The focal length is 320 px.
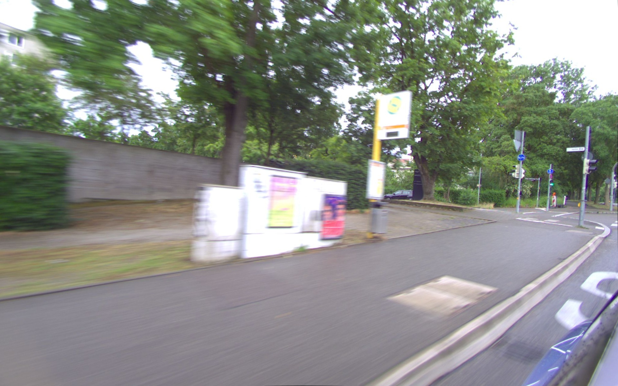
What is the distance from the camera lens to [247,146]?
2781 cm

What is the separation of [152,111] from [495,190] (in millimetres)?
33324

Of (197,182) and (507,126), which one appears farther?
(507,126)

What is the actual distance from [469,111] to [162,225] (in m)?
16.7

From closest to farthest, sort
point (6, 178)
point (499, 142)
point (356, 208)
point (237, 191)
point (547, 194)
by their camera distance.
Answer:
1. point (237, 191)
2. point (6, 178)
3. point (356, 208)
4. point (547, 194)
5. point (499, 142)

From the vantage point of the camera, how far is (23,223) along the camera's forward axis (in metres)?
6.43

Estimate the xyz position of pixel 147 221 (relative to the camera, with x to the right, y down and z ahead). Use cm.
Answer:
(-393, 77, 799)

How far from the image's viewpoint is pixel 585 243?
8.08m

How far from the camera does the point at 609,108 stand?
33089 mm

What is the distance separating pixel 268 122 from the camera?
681 inches

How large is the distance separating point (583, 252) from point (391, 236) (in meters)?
4.20

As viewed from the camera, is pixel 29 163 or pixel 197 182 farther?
pixel 197 182

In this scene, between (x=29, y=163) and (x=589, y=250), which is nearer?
(x=29, y=163)

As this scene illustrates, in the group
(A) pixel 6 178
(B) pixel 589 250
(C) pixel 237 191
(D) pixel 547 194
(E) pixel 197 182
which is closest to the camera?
(C) pixel 237 191

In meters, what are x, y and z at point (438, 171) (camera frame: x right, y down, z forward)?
(8.69, -1.09, 20.73)

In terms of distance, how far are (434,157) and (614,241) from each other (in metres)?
12.6

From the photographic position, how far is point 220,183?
5045mm

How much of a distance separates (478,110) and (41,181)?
1979 centimetres

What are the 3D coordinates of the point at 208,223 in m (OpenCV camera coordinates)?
(-1.45, 0.50, 4.81)

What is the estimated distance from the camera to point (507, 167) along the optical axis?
34.5 meters

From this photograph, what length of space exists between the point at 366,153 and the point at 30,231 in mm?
12147

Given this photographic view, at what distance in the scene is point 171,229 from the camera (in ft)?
24.2

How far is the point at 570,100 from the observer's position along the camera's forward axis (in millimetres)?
36957
